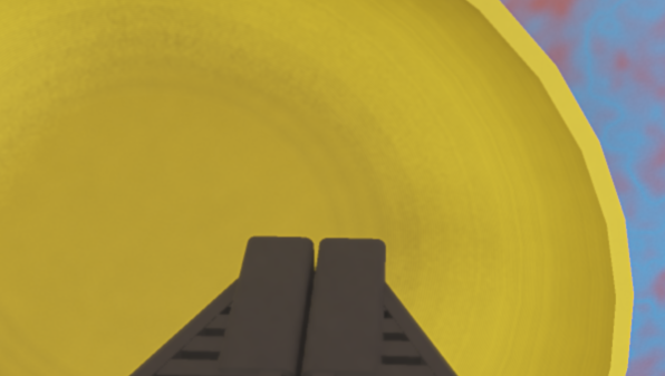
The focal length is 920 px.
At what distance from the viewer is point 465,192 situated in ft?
0.570

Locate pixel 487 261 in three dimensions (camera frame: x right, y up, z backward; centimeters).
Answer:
(3.0, -1.4, -17.8)

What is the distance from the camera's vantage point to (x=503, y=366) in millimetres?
182

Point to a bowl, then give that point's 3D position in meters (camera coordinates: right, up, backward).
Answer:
(222, 125), at (-0.021, 0.012, -0.178)

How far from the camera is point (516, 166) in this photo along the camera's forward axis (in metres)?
0.161

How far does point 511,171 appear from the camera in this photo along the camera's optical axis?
0.534 feet

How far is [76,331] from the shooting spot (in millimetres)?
197

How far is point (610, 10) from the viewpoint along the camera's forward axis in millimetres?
175

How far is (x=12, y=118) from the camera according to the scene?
0.577 ft

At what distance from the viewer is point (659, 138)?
0.187 metres
